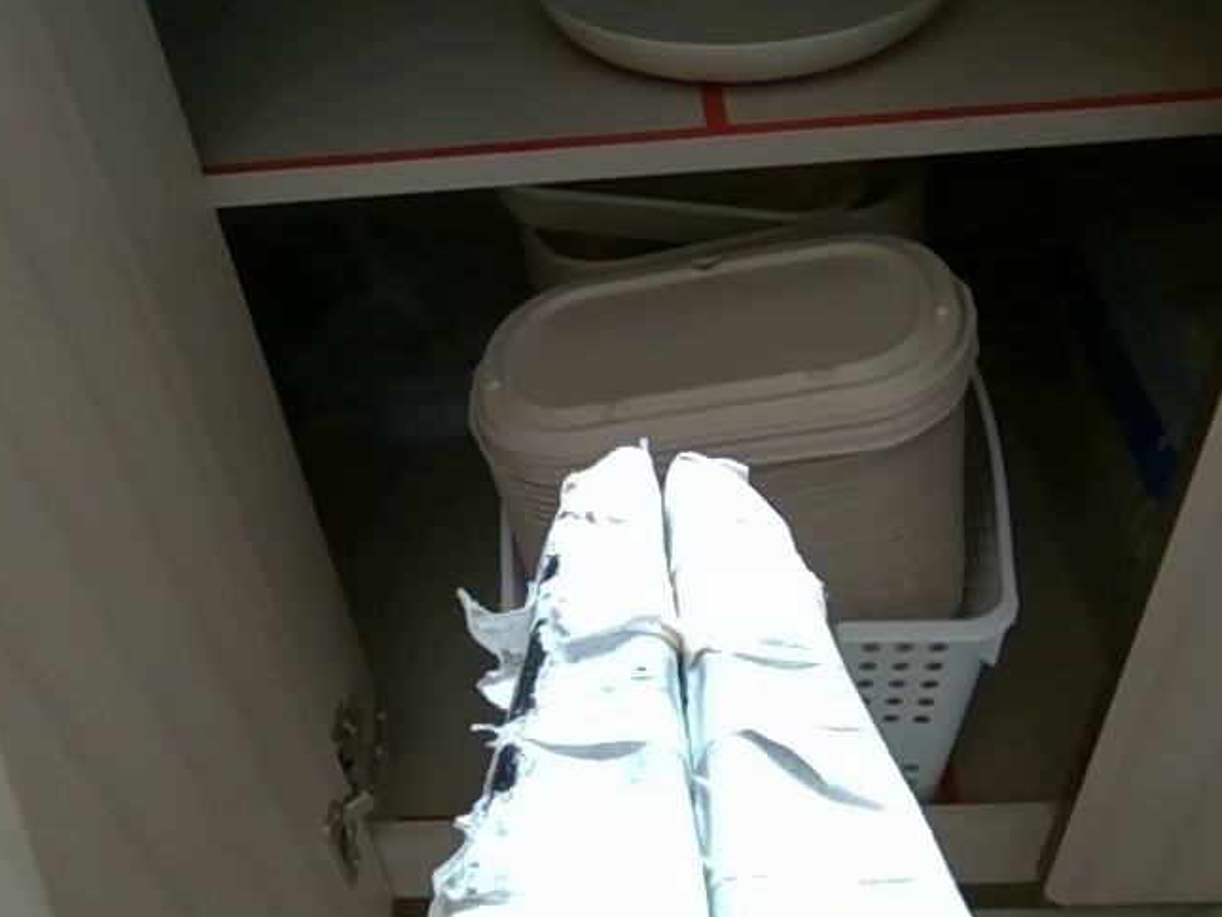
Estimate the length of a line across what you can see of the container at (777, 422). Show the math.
Actual size ≈ 23.2 cm
Opposite edges: (472, 407), (964, 432)
Size in the image = √((964 − 472)² + (432 − 407)²) = 493 px
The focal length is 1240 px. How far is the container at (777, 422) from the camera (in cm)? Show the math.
Distance from the camera = focal length × actual size / size in the image = 1240 × 23.2 / 493 = 58.4 cm
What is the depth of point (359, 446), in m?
1.05
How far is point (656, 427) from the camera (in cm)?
56.2
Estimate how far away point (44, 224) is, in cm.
39.1
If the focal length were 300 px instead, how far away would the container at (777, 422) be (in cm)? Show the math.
Distance from the camera = focal length × actual size / size in the image = 300 × 23.2 / 493 = 14.1 cm
